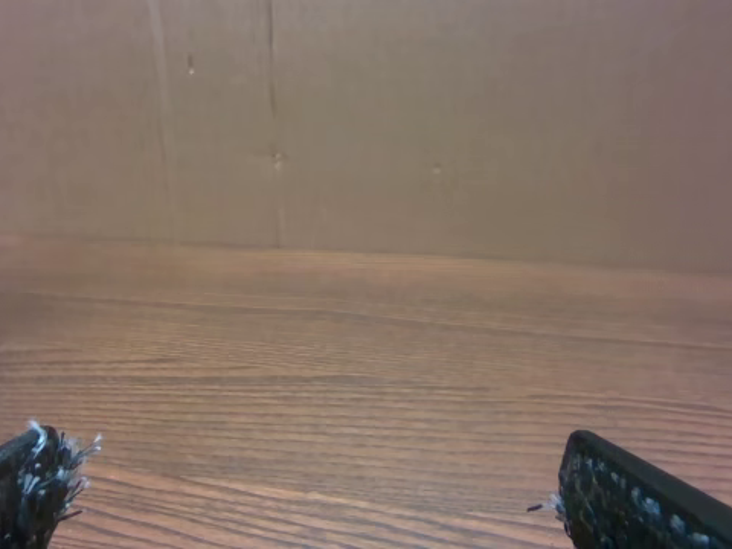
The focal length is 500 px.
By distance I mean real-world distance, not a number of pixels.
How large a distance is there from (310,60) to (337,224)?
195mm

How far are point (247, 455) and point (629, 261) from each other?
50.6 cm

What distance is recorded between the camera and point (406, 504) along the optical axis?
0.299 meters

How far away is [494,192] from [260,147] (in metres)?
0.285

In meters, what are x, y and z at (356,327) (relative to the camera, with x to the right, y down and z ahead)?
(-0.010, 0.050, 0.474)

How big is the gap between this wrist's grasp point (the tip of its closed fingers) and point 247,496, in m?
0.235

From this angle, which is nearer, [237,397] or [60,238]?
[237,397]

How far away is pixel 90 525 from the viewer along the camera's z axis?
272mm

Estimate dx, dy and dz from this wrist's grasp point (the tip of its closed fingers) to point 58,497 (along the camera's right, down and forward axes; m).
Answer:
(-0.046, 0.005, -0.012)

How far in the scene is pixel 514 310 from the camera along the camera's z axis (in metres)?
0.513

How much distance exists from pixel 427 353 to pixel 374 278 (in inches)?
5.92

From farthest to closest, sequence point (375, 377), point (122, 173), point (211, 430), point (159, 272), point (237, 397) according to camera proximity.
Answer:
point (122, 173)
point (159, 272)
point (375, 377)
point (237, 397)
point (211, 430)

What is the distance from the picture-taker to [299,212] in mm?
623

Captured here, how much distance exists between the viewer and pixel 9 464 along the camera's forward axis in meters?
0.071

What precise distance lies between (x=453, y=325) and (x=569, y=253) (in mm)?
222

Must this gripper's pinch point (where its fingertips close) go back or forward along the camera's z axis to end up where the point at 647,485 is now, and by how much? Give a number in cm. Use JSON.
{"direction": "back", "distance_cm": 2.0}

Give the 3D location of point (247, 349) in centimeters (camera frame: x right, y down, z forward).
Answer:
(-10.6, 6.8, 43.6)

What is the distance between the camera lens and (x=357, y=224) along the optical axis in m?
0.624

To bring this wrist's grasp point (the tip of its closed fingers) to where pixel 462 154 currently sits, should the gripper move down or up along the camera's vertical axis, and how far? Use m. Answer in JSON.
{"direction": "up", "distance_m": 0.172}

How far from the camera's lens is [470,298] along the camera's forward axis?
0.534 metres

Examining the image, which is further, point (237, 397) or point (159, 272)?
point (159, 272)

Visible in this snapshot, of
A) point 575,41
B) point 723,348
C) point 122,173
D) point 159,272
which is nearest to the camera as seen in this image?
point 723,348

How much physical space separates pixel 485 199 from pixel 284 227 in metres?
0.250

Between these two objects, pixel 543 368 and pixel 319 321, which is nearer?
pixel 543 368

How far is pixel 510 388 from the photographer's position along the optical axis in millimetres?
402

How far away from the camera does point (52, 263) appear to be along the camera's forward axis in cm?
58.9

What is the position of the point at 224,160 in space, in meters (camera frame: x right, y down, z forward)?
(-0.176, -0.142, 0.603)
